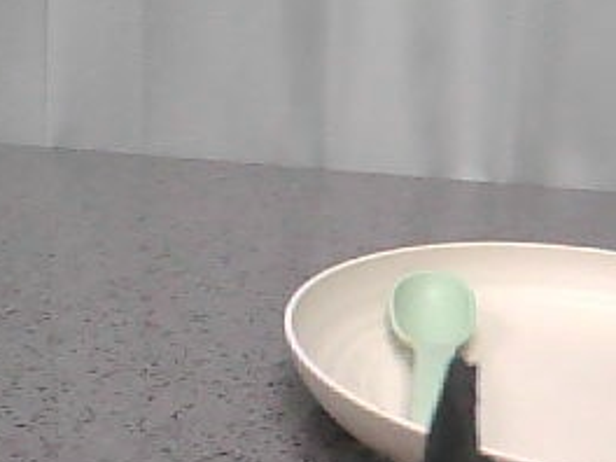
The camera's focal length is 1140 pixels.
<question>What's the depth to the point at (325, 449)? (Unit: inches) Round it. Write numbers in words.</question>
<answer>Fifteen inches</answer>
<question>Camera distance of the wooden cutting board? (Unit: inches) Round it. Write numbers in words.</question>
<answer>Not visible</answer>
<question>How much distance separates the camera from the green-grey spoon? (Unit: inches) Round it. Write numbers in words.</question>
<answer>Seventeen inches</answer>
